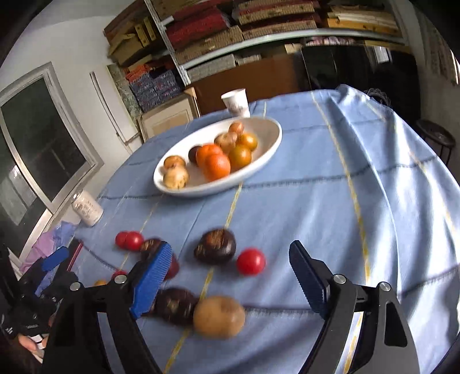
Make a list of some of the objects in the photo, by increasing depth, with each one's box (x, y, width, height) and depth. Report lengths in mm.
- brown round potato: [193, 296, 53, 43], 113 mm
- dark brown chestnut: [143, 288, 56, 38], 136 mm
- red cherry tomato: [237, 248, 29, 28], 150 mm
- dark brown chestnut: [194, 228, 42, 37], 174 mm
- dark brown chestnut: [140, 238, 40, 43], 204 mm
- red cherry tomato: [124, 231, 20, 20], 224 mm
- red cherry tomato: [115, 231, 13, 18], 234 mm
- brown round potato: [163, 164, 26, 25], 276 mm
- brown round potato: [214, 132, 24, 22], 318 mm
- white oval plate: [153, 117, 129, 80], 320 mm
- brown round potato: [163, 155, 23, 14], 320 mm
- dark brown chestnut: [188, 146, 13, 19], 322 mm
- white can: [72, 190, 31, 36], 337 mm
- brown round potato: [228, 121, 16, 14], 337 mm
- white paper cup: [221, 89, 29, 28], 438 mm
- wooden picture frame: [139, 93, 61, 49], 1274 mm

